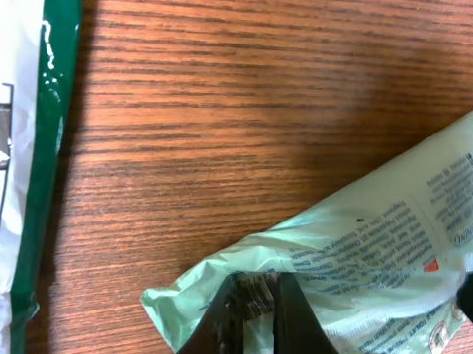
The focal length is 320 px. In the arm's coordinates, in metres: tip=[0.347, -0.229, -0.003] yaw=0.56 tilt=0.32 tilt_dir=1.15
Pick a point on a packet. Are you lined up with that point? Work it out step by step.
Packet: at (382, 248)
Going straight down, the gripper lands at: (256, 290)
Gap right in the picture ≈ 0.037 m
Gap up in the picture ≈ 0.012 m
Picture right, in the arm's axes = (cos(yaw), sin(yaw)) = (cos(0.56), sin(0.56)) = (0.847, 0.531)
Picture up, in the arm's axes = (-sin(yaw), cos(yaw)) = (-0.531, 0.847)
Move = gap right × picture right + gap up × picture up = 0.037 × (0.847, 0.531) + 0.012 × (-0.531, 0.847) = (0.025, 0.030) m
Goal = tip + move = (0.347, -0.229) + (0.025, 0.030) = (0.372, -0.199) m
Distance to move = √(0.025² + 0.030²) = 0.039 m
Lined up (within 0.02 m)? 0.039 ≥ 0.02, so no
